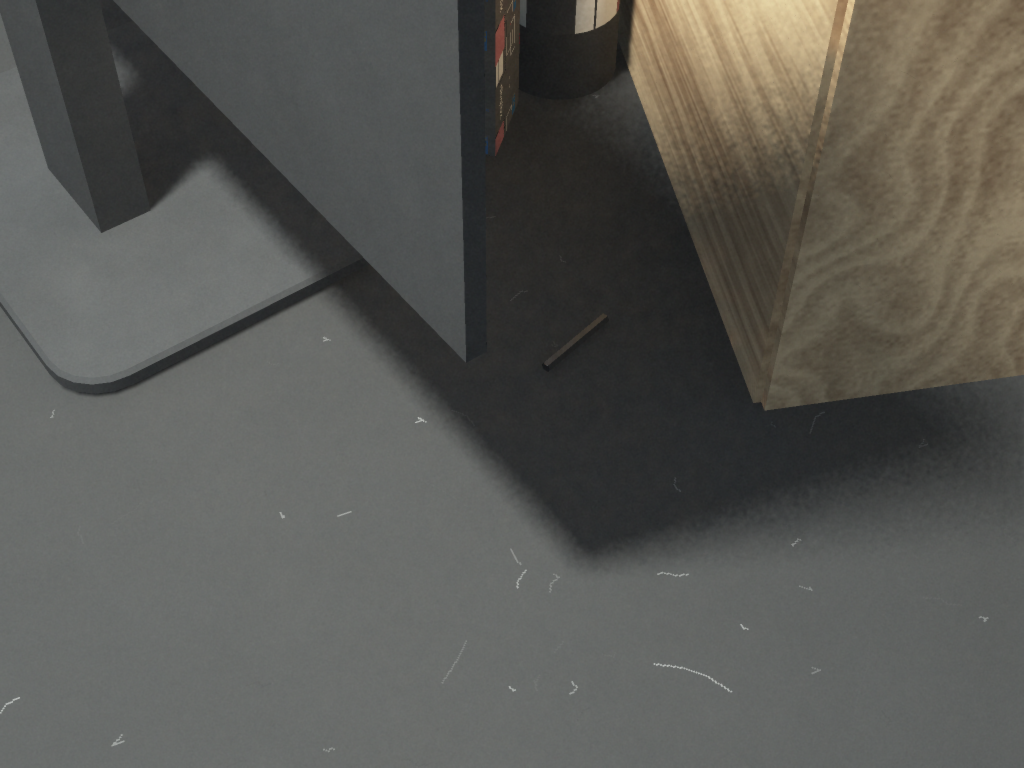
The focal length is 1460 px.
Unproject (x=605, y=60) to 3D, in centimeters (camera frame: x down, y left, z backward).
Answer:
(-16.3, -4.7, -73.9)

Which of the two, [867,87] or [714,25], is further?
[714,25]

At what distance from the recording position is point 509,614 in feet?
1.796

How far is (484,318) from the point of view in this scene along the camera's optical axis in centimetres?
44.6

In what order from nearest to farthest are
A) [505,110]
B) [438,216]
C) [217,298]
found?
[438,216]
[217,298]
[505,110]

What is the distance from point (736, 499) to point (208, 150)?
1.008 ft

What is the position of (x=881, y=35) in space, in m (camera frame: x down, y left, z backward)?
(-0.112, -0.119, -0.471)

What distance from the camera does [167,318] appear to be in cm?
63.0

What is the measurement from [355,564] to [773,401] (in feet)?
0.611

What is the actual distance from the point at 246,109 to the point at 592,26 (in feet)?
0.839

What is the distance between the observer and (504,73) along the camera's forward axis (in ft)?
2.281

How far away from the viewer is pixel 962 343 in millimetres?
602

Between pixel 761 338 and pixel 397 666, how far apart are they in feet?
0.644

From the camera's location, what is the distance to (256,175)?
2.264 feet

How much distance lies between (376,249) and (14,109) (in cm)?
33.2

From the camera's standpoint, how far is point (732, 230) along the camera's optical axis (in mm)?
612

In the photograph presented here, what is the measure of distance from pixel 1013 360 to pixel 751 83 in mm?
169

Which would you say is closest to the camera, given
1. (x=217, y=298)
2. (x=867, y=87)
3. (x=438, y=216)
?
(x=438, y=216)

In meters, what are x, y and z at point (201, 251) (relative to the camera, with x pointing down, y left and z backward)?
(-0.060, 0.140, -0.657)

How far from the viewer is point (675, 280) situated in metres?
0.661

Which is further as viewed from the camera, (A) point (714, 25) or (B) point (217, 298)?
(B) point (217, 298)

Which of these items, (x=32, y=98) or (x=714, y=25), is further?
(x=32, y=98)

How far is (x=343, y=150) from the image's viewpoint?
17.96 inches
